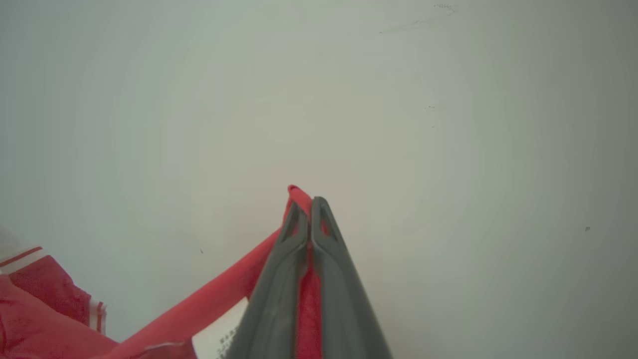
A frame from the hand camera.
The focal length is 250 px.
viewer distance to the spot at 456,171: 0.318 meters
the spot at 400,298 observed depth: 0.359 meters
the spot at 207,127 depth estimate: 0.408 meters
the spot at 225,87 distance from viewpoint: 0.389 meters
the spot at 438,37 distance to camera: 0.304 meters
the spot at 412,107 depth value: 0.323 meters
